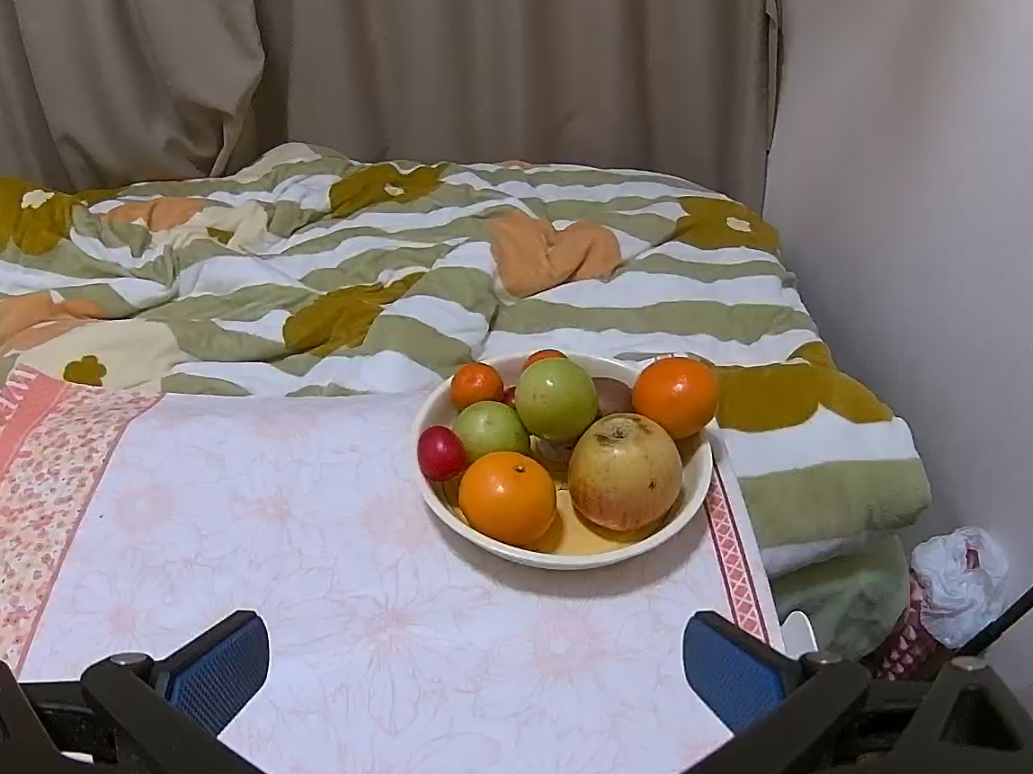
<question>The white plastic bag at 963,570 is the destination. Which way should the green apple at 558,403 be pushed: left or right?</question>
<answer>right</answer>
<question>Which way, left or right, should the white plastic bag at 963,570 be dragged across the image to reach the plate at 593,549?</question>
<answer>left</answer>
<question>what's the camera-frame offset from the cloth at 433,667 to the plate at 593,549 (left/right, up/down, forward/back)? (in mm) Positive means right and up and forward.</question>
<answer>97, 60, 47</answer>
